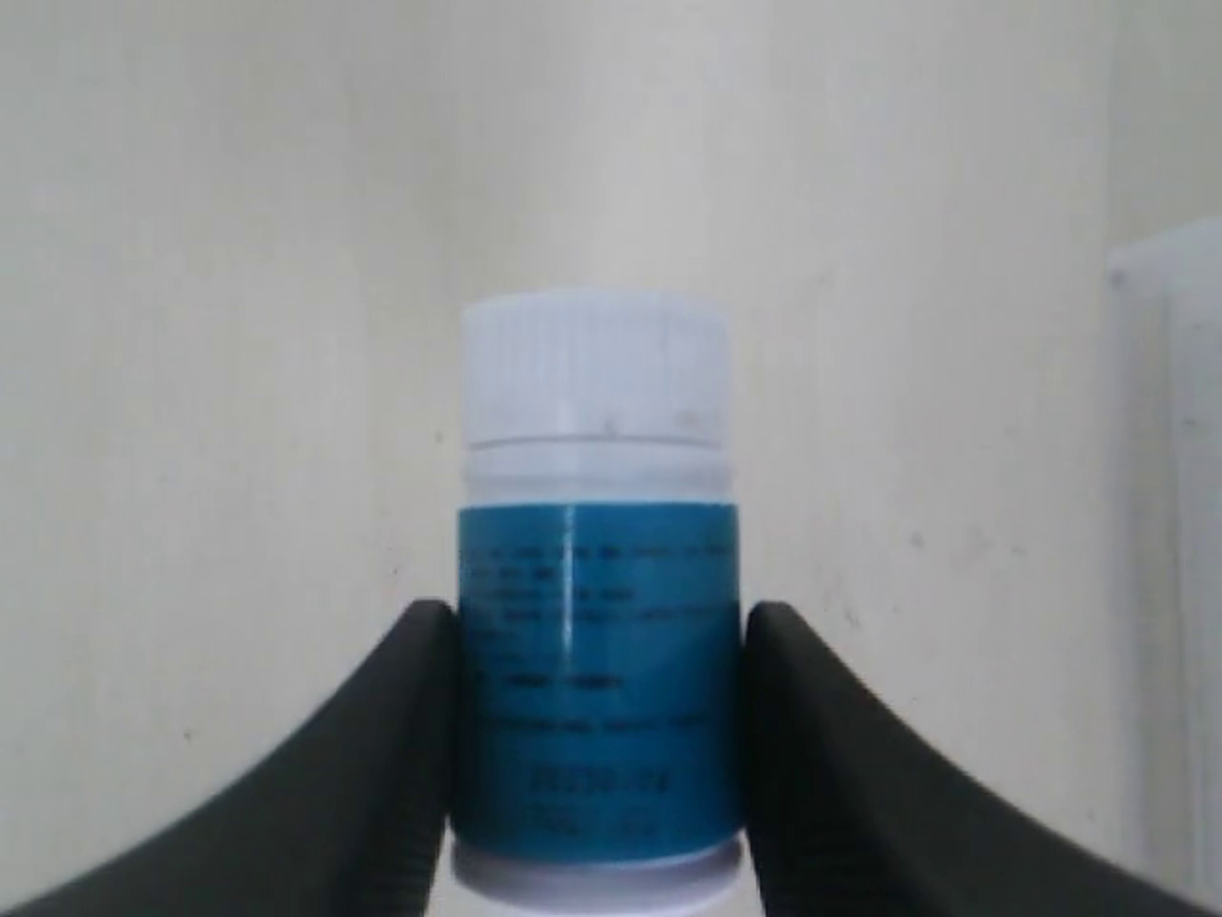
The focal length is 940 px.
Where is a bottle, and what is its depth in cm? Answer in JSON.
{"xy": [594, 572], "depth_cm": 10.0}
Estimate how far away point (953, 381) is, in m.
0.243
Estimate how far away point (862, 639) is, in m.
0.215
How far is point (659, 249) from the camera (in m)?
0.203
